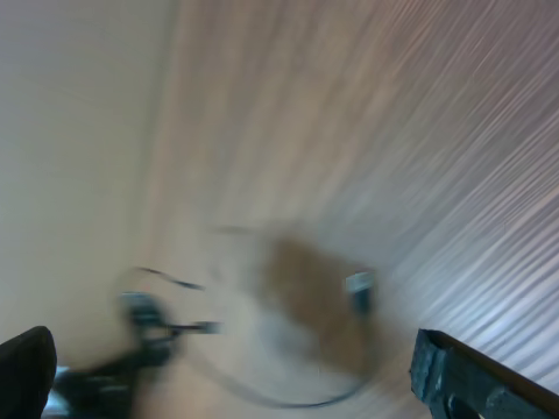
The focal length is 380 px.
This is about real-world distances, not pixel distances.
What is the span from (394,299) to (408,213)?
0.246 ft

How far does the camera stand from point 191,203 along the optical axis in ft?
2.086

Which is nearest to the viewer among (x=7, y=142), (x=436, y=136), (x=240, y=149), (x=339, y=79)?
(x=436, y=136)

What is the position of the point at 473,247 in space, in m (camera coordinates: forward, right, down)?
(0.261, 0.126, 0.025)

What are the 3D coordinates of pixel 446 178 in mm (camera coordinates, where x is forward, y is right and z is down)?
(268, 112, -21)

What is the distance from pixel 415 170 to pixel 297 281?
0.192 metres

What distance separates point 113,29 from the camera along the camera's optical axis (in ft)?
1.681

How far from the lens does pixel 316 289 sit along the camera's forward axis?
0.400 meters

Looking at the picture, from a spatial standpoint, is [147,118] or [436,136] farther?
[147,118]

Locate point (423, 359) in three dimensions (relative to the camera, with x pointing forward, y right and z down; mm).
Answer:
(97, 35, 37)

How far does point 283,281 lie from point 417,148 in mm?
228

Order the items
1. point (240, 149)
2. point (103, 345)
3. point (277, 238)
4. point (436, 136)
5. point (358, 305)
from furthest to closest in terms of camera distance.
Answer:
point (103, 345) → point (240, 149) → point (277, 238) → point (358, 305) → point (436, 136)

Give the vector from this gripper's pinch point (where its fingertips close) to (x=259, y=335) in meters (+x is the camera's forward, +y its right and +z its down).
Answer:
(0.420, -0.018, 0.137)

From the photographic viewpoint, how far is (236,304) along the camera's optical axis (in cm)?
55.2

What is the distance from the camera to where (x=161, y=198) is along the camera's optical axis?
0.753 meters

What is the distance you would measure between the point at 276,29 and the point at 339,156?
15.3cm

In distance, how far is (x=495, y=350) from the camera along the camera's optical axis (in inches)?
10.25

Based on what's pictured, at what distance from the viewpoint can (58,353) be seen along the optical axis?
2.913 feet

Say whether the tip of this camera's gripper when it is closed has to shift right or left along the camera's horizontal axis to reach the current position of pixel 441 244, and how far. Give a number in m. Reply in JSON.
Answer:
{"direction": "right", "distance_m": 0.124}

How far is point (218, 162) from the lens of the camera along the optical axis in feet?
1.748

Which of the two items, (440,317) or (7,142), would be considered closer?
(440,317)

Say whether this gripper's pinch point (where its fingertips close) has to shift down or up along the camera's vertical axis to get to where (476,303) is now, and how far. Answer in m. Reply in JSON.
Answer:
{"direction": "down", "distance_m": 0.028}

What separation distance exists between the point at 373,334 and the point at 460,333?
83 millimetres

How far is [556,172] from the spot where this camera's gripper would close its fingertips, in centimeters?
21.0

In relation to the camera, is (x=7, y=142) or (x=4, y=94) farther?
(x=7, y=142)

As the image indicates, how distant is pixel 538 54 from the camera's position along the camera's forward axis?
21.7 cm

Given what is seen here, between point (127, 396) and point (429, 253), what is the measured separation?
312 mm
